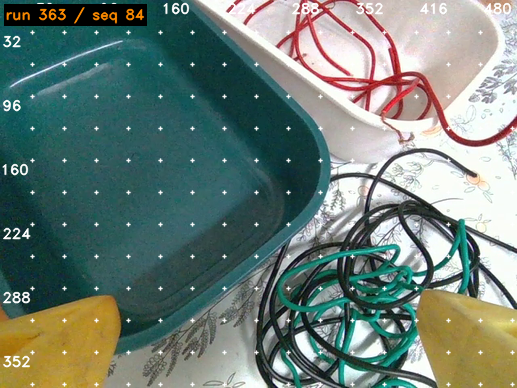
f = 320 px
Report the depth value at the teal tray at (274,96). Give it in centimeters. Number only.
18.1
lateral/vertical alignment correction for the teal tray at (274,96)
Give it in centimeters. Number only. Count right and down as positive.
[0.6, -4.3]
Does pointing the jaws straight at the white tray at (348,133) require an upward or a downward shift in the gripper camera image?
up
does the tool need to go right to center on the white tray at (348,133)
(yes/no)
yes
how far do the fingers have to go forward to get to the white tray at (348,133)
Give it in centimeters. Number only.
12.6
